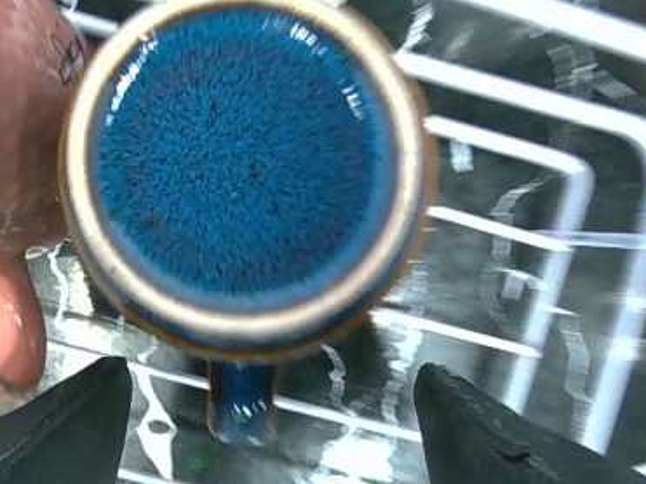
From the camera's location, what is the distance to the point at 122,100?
0.313 feet

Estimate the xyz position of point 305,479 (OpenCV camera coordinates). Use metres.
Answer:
(-0.005, 0.072, 0.201)

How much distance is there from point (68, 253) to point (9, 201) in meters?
0.077

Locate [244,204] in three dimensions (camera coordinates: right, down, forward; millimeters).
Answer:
(-11, -5, 97)

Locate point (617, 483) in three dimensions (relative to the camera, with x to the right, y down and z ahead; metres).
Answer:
(0.037, 0.030, 0.085)

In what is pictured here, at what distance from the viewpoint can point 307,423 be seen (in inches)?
7.94

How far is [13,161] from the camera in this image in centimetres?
11.5

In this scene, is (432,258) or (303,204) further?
(432,258)

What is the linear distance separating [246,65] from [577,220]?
0.142 meters

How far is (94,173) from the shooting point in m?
0.094

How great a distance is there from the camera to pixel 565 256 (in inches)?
8.19

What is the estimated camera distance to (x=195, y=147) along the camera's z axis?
0.097 meters

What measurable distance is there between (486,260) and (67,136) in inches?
5.59

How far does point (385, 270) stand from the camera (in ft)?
0.323

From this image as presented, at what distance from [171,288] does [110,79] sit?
0.099 feet

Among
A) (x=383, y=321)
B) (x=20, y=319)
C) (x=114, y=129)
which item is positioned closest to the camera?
(x=114, y=129)

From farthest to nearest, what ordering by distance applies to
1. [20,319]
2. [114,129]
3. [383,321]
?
1. [383,321]
2. [20,319]
3. [114,129]

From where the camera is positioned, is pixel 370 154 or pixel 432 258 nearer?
pixel 370 154

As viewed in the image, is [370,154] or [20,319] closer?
[370,154]

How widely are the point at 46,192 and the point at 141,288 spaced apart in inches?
1.99

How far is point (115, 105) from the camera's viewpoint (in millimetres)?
95

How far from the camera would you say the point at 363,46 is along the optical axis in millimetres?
98

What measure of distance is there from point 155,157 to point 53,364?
124 mm
